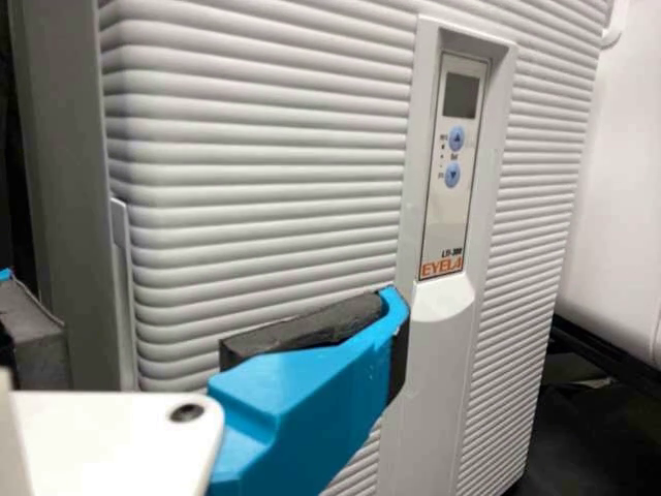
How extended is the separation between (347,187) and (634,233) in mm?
268

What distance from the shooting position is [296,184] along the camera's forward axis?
190mm

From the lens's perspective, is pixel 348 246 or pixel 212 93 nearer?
pixel 212 93

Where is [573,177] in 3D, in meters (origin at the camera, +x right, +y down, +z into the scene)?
(0.182, -0.050, 0.345)

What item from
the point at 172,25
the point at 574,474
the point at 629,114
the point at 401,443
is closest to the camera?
the point at 172,25

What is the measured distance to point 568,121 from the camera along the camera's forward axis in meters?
0.320

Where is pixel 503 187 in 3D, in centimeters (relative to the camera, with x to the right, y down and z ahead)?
(10.8, -3.5, 28.6)

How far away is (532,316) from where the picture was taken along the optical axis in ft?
1.165

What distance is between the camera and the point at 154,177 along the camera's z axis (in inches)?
6.23

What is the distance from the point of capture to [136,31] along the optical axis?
147 millimetres

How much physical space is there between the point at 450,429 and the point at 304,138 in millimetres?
222

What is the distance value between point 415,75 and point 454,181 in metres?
0.065

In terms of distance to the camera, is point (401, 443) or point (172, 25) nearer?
point (172, 25)

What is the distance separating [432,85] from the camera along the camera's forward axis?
0.741ft

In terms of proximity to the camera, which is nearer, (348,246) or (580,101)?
(348,246)

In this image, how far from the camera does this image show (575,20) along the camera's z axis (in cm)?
29.4

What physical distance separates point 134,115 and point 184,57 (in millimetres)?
25

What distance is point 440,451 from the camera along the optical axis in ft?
0.997

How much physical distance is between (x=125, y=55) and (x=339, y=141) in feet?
0.283

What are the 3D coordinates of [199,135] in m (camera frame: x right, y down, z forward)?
(-0.044, -0.038, 0.162)

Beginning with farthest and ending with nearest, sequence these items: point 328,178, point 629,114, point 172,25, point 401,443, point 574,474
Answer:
1. point 574,474
2. point 629,114
3. point 401,443
4. point 328,178
5. point 172,25

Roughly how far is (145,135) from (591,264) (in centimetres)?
37.5

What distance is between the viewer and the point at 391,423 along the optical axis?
26.4cm
